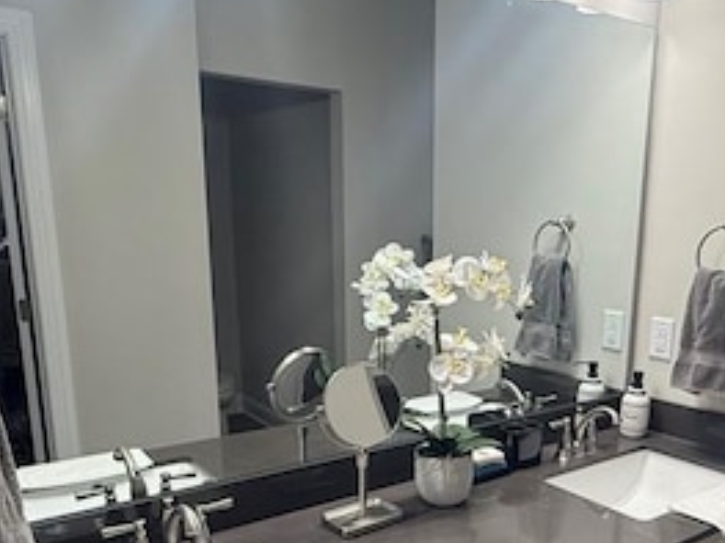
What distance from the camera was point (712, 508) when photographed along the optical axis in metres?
1.42

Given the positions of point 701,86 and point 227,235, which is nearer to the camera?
point 227,235

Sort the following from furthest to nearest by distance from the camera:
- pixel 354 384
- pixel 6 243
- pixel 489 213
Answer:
pixel 489 213 → pixel 354 384 → pixel 6 243

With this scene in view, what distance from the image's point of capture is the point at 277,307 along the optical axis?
1.51 meters

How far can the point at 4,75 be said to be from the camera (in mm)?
1239

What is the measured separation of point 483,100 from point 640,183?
1.72 feet

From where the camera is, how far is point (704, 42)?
186 centimetres

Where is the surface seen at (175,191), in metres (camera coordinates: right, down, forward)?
(-0.33, -0.13, 1.40)

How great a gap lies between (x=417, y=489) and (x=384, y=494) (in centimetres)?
8

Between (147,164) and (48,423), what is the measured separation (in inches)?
18.9

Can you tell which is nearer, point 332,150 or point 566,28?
point 332,150

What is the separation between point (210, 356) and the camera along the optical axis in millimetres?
1436

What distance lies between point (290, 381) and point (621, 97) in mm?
1187

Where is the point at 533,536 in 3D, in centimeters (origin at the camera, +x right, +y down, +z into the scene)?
(34, 53, 135)

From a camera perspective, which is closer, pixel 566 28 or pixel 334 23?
pixel 334 23

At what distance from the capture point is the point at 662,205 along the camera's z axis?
77.3 inches

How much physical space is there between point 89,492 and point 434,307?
0.77 m

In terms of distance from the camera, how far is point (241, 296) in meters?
1.47

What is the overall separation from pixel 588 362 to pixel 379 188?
0.84 m

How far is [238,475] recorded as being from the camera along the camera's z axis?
1.43 meters

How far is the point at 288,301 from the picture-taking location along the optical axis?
1523 millimetres

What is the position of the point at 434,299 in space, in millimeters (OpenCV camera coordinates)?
(160, 68, 1548)

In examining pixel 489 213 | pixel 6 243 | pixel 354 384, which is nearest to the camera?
pixel 6 243
